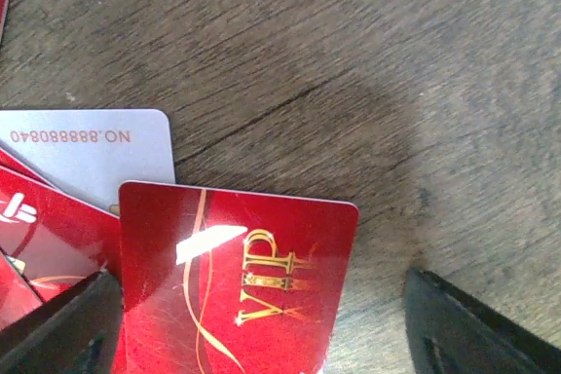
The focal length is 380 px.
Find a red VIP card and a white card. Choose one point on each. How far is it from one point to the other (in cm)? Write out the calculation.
Red VIP card: at (233, 277), depth ≈ 9.1 cm
White card: at (88, 150), depth ≈ 8.1 cm
Gap in the image plane ≈ 4.3 cm
Depth gap = 9.1 − 8.1 = 1.0 cm
Distance = √(gap in the image plane² + depth gap²) = √(4.3² + 1.0²) = 4.4 cm
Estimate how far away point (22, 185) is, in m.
0.083
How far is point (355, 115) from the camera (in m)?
0.077
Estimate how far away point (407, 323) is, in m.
0.094
